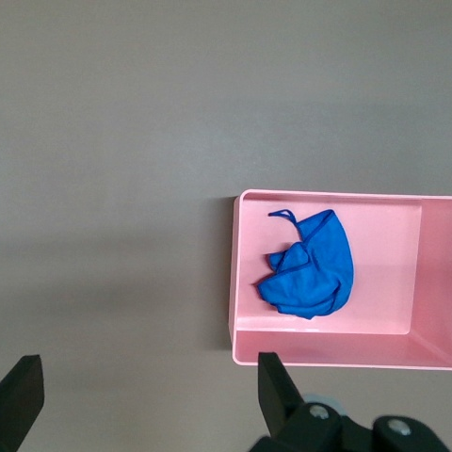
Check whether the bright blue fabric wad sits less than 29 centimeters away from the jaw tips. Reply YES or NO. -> NO
